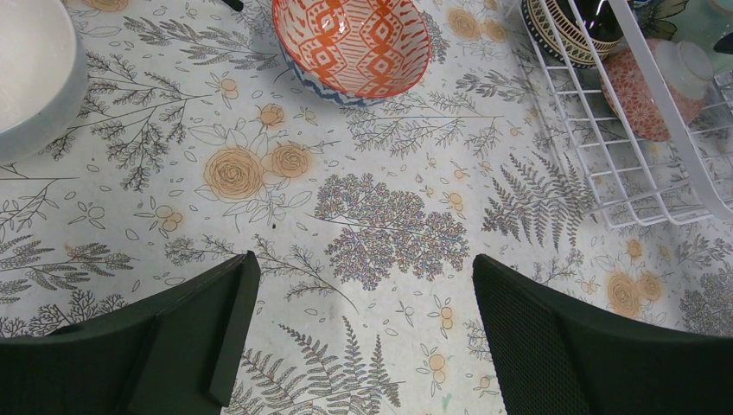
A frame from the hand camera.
Prompt: distance from the point at <244, 317> to the point at <155, 101> (millimetres)?
Response: 198 mm

Prompt: i need the depth for the point at <461, 50>
Answer in millimetres.
Response: 375 mm

Prompt: Give me the depth of the point at <155, 101>. Answer in millimetres.
Response: 256 mm

Prompt: Tell me the distance from the viewpoint to the point at <659, 197>. Answer in millimetres.
Response: 298 mm

Prompt: Is the point at <244, 317> set back farther from the camera than the point at <125, 359>? Yes or no?
Response: yes

Prompt: How far does the point at <601, 124> lie from the point of view of this shot (millimetres)?
Response: 419 mm

